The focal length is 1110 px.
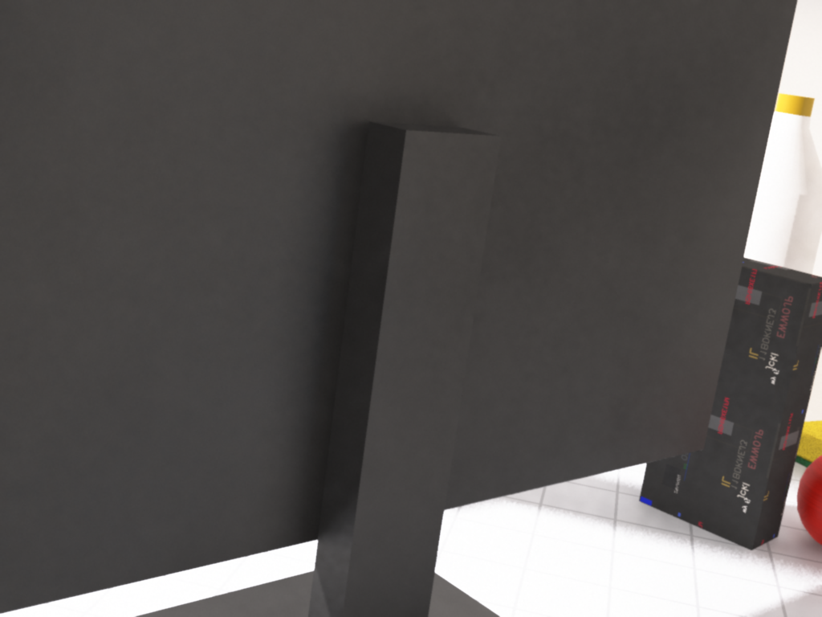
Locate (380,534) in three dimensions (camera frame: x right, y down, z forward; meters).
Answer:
(-0.014, 0.104, 0.510)

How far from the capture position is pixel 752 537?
780 mm

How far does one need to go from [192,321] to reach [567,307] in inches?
8.95

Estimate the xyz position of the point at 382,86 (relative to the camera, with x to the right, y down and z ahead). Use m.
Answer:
(-0.012, -0.095, 0.475)

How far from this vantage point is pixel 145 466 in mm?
450

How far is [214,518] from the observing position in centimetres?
48.0

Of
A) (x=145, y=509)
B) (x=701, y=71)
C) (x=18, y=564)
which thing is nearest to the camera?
(x=18, y=564)

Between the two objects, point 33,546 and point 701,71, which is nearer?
point 33,546

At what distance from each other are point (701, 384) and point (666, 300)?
0.258ft

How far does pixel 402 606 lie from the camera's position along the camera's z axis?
1.750 ft

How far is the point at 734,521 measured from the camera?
0.789m

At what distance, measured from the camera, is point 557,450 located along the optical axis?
2.041 ft

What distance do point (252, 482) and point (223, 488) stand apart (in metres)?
0.015

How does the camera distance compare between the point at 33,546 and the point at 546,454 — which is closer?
the point at 33,546

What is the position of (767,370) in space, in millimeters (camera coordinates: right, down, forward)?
(244, 43, 762)

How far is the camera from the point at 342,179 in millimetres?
475

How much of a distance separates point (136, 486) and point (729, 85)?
399 mm

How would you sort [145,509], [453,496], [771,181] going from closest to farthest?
[145,509] → [453,496] → [771,181]

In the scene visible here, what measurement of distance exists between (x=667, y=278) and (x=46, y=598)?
38.2 centimetres

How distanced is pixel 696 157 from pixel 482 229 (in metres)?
0.192

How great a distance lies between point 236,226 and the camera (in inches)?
17.59

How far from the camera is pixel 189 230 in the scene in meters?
0.434
